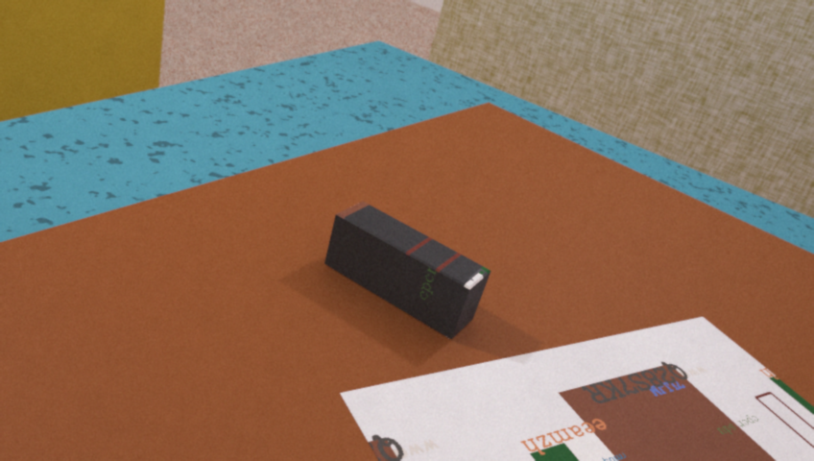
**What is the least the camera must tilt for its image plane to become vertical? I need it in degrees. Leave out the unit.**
29

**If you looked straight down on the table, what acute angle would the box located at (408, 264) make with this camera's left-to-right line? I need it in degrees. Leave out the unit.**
32

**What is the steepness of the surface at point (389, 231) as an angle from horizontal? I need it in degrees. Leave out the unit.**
0

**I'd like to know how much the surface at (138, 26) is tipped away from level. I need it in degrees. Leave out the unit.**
90

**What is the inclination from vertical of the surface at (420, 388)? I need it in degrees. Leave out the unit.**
90

